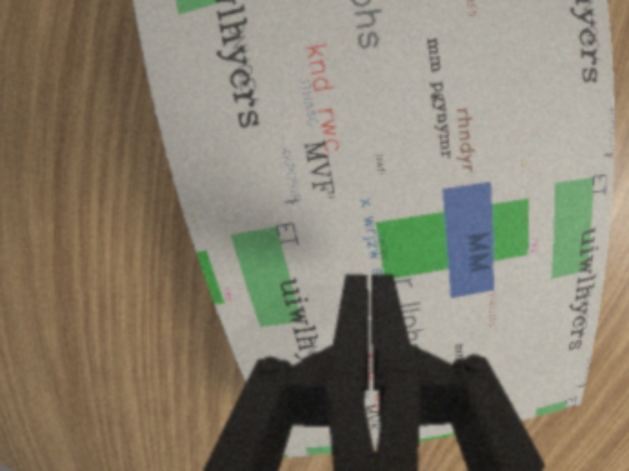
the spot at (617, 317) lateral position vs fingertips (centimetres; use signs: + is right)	+15.1
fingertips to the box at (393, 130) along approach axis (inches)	1.0
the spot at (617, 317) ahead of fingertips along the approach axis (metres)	0.069
